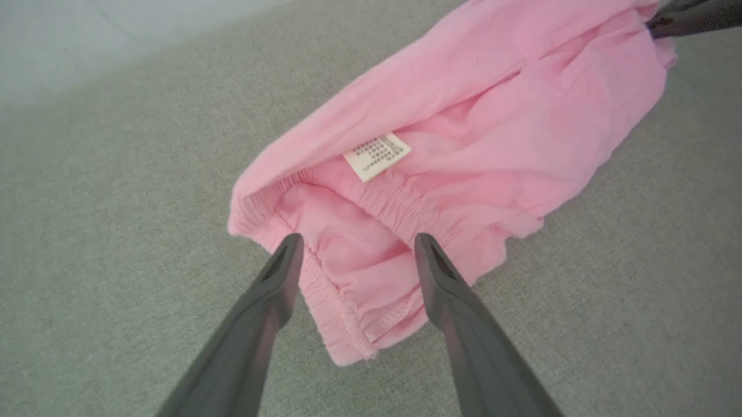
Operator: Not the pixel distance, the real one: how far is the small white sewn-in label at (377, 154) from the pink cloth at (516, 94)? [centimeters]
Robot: 9.8
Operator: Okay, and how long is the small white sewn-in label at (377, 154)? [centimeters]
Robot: 3.2
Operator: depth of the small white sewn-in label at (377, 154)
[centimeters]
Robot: 15.8
